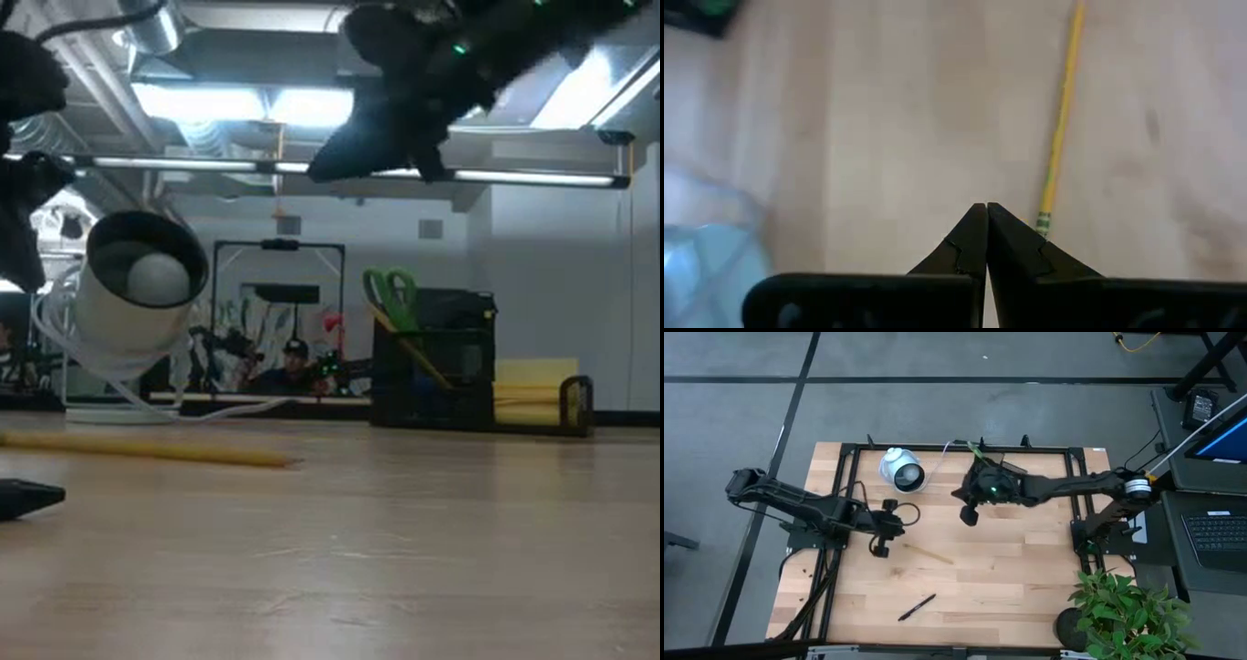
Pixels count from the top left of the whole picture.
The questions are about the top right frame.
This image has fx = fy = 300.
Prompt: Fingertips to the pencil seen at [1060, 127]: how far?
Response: 12 centimetres

